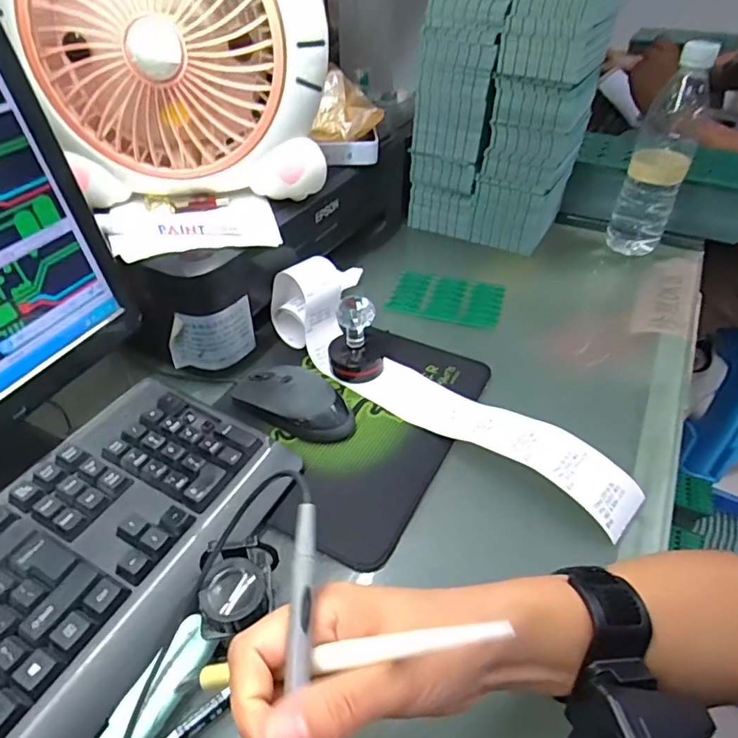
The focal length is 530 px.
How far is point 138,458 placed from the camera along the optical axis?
1.263 ft

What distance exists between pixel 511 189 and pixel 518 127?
6.9cm

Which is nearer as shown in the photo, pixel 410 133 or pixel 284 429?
pixel 284 429

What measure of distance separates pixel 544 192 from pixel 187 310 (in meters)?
0.438

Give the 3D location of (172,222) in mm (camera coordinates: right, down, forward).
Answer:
(-170, -126, 457)

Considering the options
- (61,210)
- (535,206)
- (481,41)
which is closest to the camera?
(61,210)

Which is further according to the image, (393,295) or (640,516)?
(393,295)

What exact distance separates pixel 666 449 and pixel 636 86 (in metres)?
0.764

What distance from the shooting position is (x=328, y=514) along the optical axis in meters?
0.391

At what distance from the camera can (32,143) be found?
1.177 ft

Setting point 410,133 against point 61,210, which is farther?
point 410,133

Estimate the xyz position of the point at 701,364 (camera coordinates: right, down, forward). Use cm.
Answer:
(74.5, -0.8, 119.7)

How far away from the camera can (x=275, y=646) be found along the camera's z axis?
0.205 meters

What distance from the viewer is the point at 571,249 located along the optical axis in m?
0.728

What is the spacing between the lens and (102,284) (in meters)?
0.423

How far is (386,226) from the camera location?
704 mm

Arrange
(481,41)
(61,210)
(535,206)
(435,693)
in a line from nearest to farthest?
1. (435,693)
2. (61,210)
3. (481,41)
4. (535,206)

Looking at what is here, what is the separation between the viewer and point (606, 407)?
49.2 cm

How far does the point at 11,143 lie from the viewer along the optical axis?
347 millimetres

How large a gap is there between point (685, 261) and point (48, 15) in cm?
70.4

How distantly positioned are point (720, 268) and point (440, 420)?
0.799 meters

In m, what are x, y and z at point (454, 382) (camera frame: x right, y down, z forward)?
(0.081, 0.013, 0.502)

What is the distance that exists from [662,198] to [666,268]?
84 millimetres
